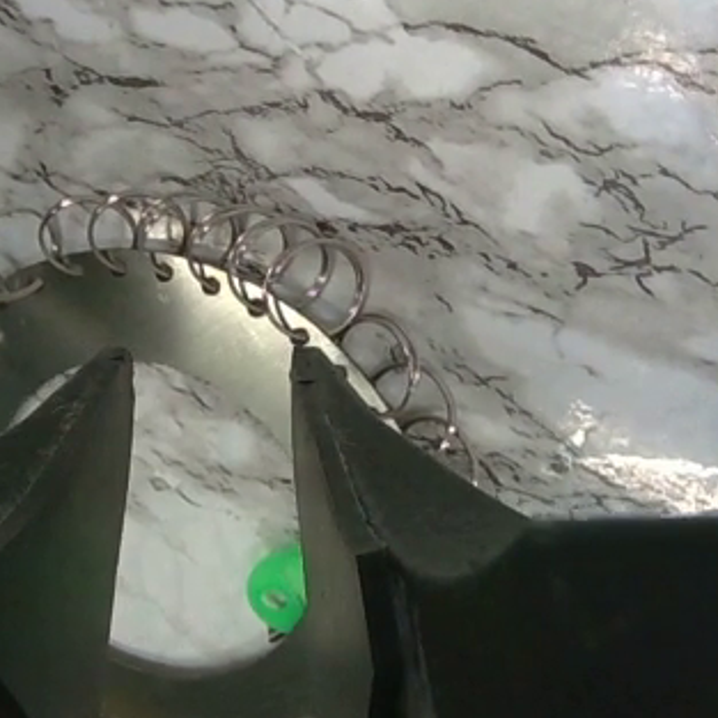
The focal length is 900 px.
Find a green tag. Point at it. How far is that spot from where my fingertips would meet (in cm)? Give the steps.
Where the fingertips would meet: at (207, 369), depth: about 14.9 cm
Green tag: at (276, 583), depth: about 21.7 cm
Forward = object depth - fingertip depth = 21.7 - 14.9 = 6.8 cm
Right of the fingertips: about 1.4 cm
Down from the fingertips: about 6.1 cm
Total distance = sqrt(forward^2 + right^2 + down^2) = sqrt(6.8^2 + 1.4^2 + 6.1^2) = 9.2 cm
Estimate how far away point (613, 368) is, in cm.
18.9
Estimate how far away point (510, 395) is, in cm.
19.6
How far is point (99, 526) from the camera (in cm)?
11.8
